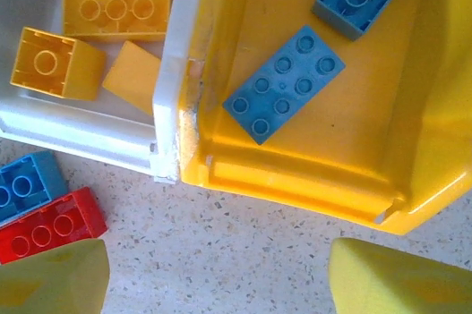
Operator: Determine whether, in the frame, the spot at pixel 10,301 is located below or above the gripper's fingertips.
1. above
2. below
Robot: 2.
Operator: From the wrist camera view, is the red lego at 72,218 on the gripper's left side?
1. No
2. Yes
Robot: 2.
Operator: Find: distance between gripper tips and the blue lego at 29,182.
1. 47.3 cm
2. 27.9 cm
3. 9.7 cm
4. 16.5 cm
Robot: 4.
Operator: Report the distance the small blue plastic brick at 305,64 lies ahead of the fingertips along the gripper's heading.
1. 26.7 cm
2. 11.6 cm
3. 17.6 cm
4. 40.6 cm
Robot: 2.
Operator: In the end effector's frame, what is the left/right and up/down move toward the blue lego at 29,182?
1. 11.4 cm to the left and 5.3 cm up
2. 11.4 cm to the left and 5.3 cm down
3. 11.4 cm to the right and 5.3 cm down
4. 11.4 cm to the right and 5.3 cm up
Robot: 2.
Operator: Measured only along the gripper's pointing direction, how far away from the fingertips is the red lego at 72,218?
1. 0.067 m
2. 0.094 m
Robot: 2.
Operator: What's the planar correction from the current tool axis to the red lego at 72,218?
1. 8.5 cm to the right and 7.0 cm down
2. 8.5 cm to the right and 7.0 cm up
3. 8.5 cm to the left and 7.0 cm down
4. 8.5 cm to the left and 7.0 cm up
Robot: 3.
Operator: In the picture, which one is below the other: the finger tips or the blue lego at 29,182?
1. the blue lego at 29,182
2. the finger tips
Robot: 2.
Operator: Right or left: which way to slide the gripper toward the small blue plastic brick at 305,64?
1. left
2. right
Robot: 2.
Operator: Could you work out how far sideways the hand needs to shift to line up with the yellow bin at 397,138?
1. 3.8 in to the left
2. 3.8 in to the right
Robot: 2.
